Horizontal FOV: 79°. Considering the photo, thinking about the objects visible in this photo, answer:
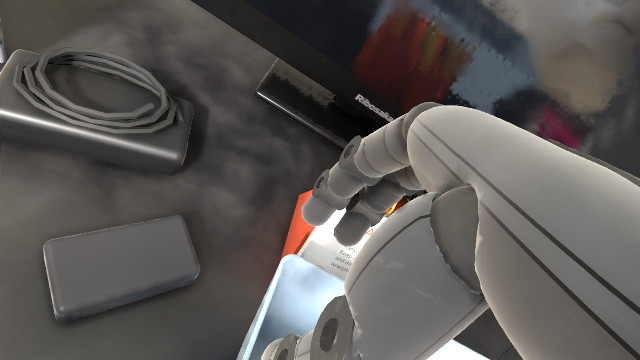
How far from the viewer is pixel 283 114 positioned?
450mm

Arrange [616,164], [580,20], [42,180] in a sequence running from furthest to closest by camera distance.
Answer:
[616,164], [580,20], [42,180]

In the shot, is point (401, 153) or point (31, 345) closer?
point (401, 153)

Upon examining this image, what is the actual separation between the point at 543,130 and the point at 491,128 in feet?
1.258

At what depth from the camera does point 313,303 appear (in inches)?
10.50

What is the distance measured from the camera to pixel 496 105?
1.360ft

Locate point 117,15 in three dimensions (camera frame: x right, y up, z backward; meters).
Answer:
(-0.216, 0.175, -0.411)

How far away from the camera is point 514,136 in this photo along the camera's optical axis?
0.295 ft

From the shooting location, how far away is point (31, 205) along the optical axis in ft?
0.910

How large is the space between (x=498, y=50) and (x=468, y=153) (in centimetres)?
33.5

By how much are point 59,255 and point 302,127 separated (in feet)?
0.922

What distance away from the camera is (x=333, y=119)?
475mm

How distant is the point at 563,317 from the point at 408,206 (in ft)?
0.135

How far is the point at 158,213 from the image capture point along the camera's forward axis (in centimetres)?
31.9

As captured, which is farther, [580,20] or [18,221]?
[580,20]

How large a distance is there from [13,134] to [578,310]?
35.2 cm

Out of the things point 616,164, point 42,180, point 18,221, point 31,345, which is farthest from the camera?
point 616,164

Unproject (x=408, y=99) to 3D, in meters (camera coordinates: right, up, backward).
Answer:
(0.100, 0.091, -0.437)

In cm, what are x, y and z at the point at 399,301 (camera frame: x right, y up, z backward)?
(1.8, -2.7, -8.7)

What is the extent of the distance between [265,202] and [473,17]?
26.2 centimetres

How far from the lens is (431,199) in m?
0.090

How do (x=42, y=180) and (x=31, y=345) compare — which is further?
(x=42, y=180)

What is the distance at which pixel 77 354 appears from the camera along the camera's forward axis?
246mm
